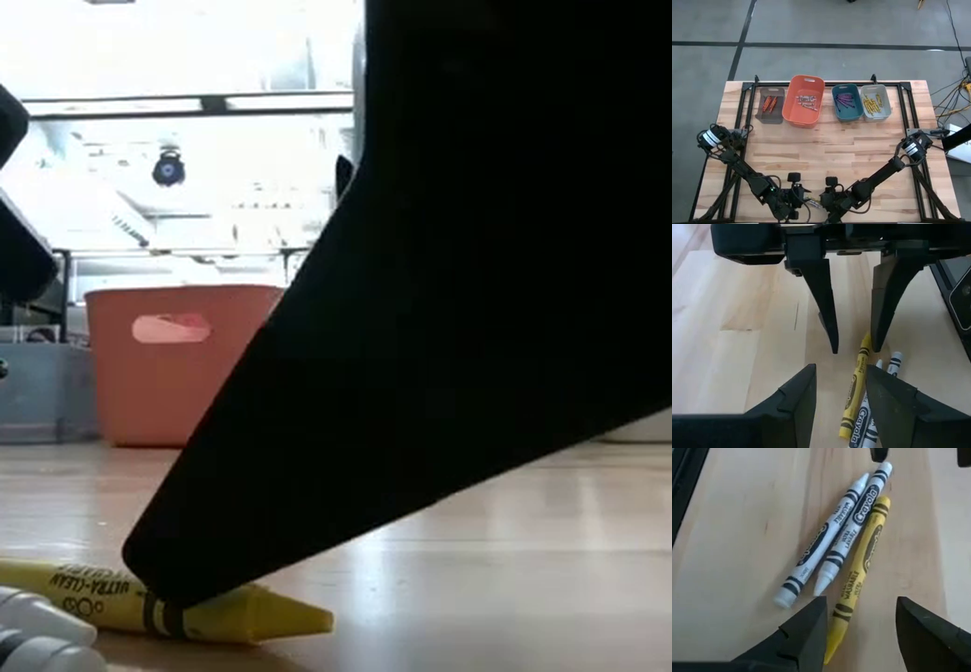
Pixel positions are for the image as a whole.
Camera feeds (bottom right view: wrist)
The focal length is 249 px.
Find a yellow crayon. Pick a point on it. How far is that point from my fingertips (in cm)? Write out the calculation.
Where the fingertips would meet: pixel (867, 611), depth: about 10.9 cm
Yellow crayon: pixel (856, 578), depth: about 12.0 cm
Forward = object depth - fingertip depth = 12.0 - 10.9 = 1.1 cm
Right of the fingertips: about -0.4 cm
Down from the fingertips: about -1.4 cm
Straight-line distance = sqrt(forward^2 + right^2 + down^2) = sqrt(1.1^2 + (-0.4)^2 + (-1.4)^2) = 1.8 cm
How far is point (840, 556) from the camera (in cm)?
12.2
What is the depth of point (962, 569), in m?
0.132
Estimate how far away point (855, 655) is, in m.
0.111
